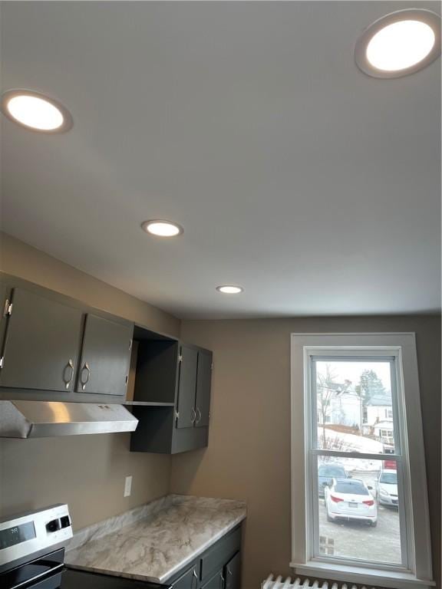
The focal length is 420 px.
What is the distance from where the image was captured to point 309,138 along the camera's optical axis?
1190mm

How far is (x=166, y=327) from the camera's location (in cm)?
354

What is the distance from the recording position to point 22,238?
2.03 metres

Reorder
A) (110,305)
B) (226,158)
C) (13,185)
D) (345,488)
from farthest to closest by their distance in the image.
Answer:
(345,488), (110,305), (13,185), (226,158)

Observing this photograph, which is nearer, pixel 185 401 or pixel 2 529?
pixel 2 529

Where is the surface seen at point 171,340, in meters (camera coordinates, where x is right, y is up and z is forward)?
(-0.35, -0.32, 2.95)

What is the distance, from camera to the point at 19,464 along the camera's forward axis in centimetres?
200

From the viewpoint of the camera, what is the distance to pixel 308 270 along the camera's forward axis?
231 cm

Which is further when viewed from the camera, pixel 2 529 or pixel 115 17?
pixel 2 529

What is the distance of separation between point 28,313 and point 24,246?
528 mm

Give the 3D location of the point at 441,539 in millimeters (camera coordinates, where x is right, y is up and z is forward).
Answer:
(1501, -1668, 2857)

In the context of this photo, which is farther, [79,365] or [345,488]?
[345,488]

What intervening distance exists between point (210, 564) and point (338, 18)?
2.81 m

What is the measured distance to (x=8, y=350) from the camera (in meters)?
1.59

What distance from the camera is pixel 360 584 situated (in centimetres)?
292

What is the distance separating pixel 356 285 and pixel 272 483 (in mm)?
1737

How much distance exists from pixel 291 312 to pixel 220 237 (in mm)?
1578

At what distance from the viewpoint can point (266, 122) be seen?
1130mm

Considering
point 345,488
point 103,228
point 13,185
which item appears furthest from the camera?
point 345,488

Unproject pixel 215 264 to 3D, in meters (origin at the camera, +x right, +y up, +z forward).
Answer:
(-0.03, 0.16, 2.29)

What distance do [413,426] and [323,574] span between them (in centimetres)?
123

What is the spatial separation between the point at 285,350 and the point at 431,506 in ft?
4.89

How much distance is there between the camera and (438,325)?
3197mm
